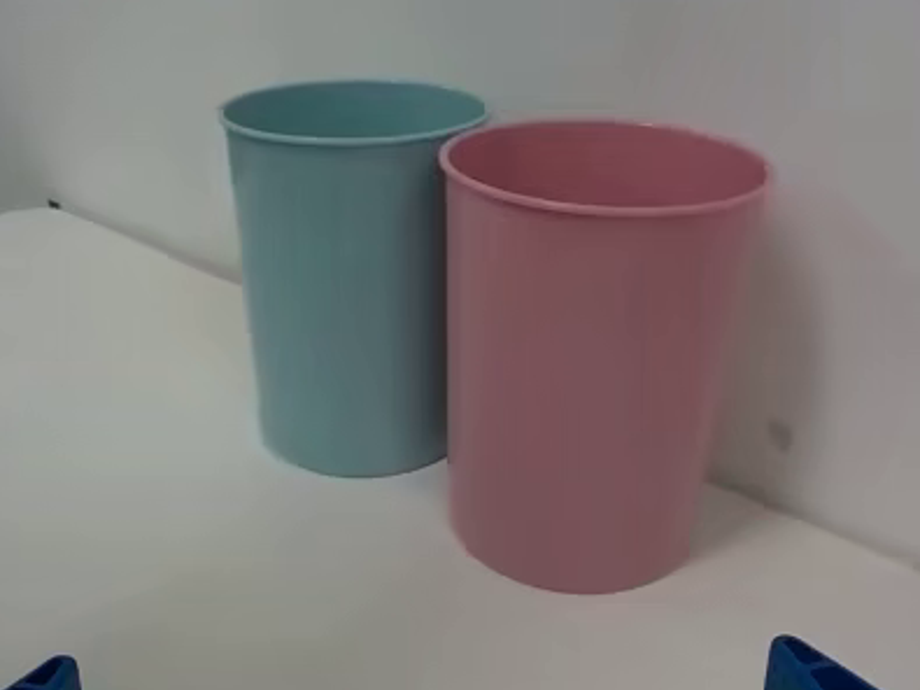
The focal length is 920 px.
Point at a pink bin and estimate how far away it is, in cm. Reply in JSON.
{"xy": [590, 311], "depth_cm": 41.5}
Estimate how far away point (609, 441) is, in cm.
45.3
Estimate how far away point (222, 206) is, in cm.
84.4
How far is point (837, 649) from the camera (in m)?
0.466
